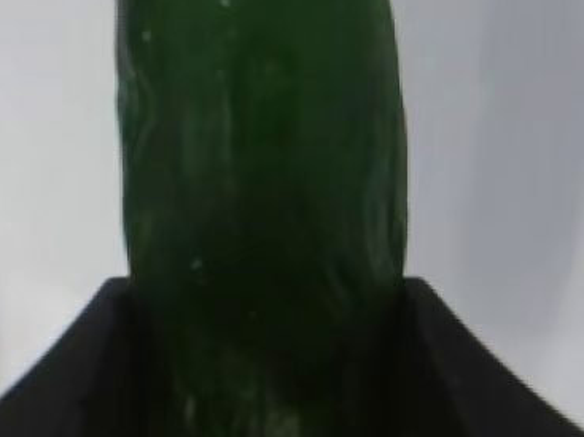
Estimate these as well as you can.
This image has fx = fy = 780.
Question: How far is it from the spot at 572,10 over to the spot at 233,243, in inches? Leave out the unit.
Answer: 4.2

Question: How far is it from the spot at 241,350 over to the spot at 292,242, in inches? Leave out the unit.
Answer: 0.6

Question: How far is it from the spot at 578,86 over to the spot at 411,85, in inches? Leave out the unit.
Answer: 1.4

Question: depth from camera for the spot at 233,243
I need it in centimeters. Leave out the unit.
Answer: 9.8

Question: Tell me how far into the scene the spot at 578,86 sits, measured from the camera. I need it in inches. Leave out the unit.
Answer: 6.9

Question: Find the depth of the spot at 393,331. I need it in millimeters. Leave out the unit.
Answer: 106

